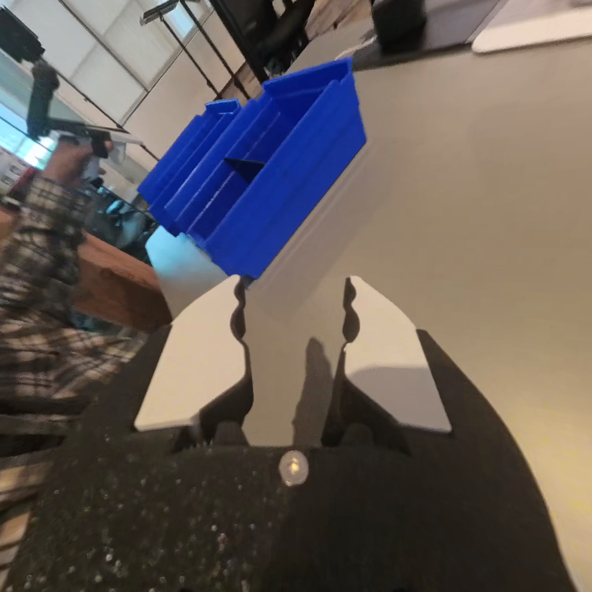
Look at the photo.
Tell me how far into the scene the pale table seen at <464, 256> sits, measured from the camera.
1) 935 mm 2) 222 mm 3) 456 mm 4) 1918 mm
2
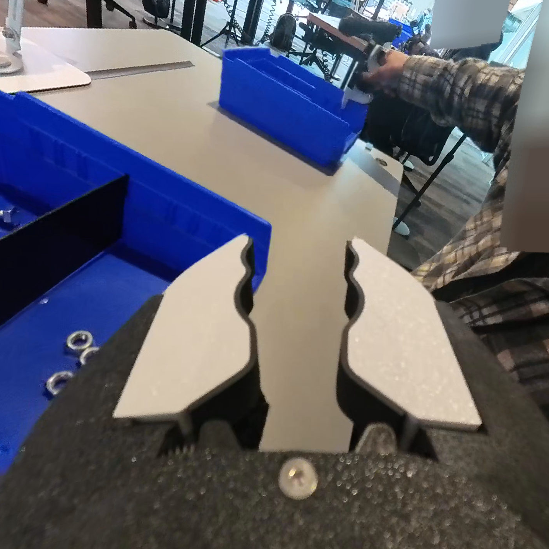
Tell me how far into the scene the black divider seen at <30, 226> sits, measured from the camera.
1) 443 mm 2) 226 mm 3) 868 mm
2
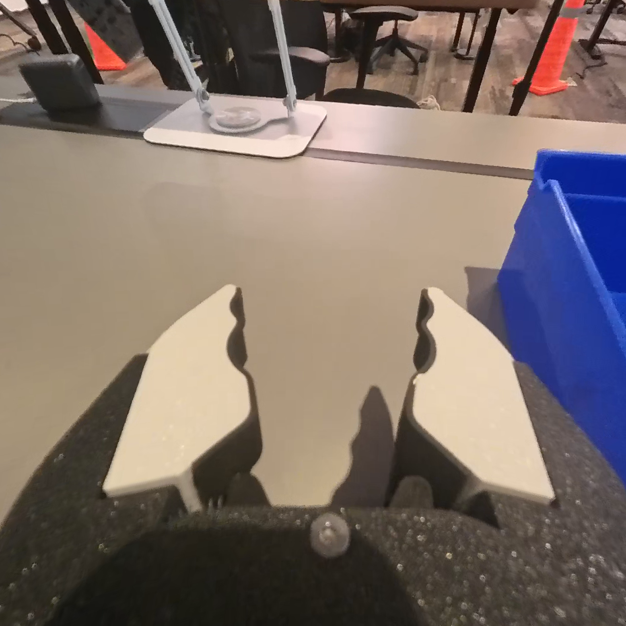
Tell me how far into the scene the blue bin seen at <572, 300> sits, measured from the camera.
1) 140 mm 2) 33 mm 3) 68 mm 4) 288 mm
1
